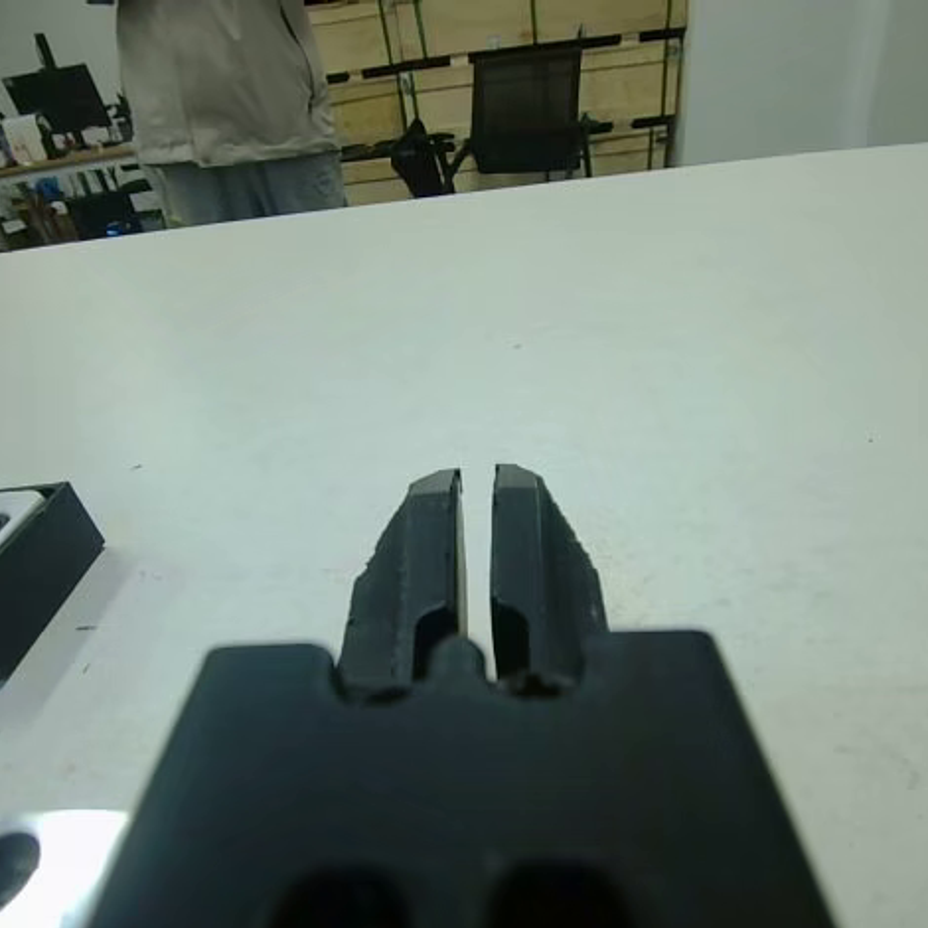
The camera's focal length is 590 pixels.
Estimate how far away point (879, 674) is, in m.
0.105
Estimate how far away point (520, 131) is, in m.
2.173
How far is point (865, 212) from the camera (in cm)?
37.3
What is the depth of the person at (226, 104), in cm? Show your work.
Real size ≈ 39.0 cm
Edges: (131, 116), (327, 92)
Size in pixels = √((327 − 131)² + (116 − 92)²) = 197 px
Distance = focal length × real size ÷ size in pixels = 590 × 39.0 ÷ 197 = 116.8 cm
